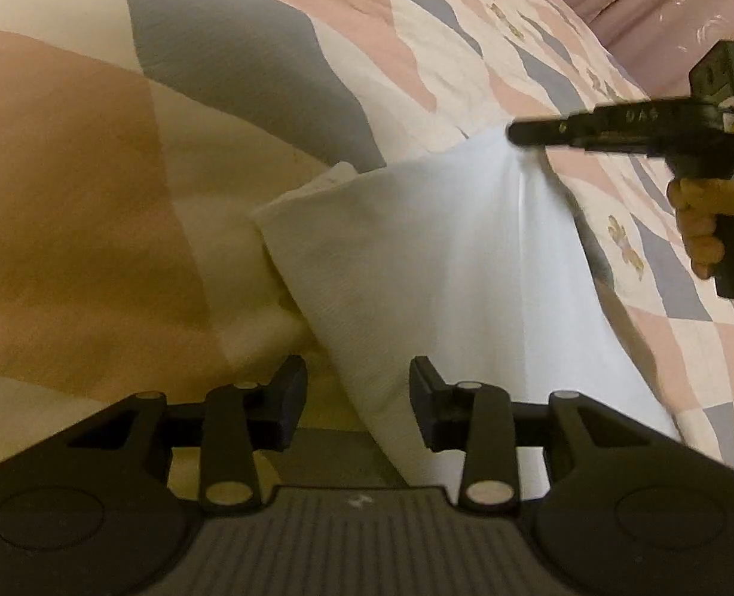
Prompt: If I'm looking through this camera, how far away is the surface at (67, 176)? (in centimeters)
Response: 12.0 cm.

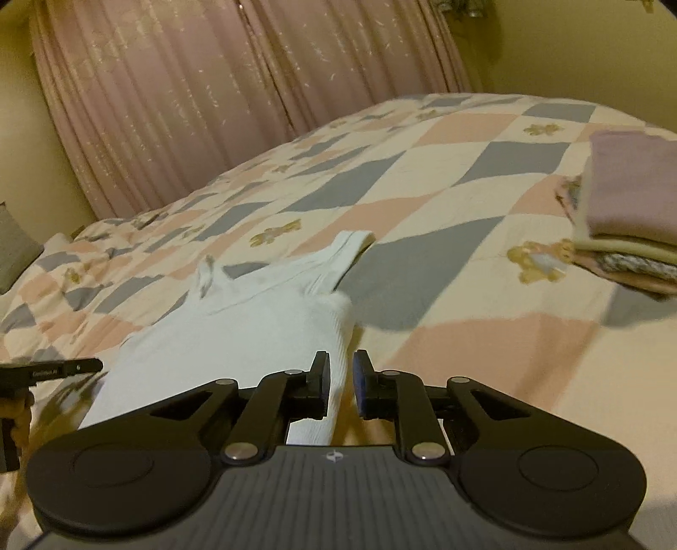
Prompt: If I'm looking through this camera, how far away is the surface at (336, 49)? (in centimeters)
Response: 143.0 cm.

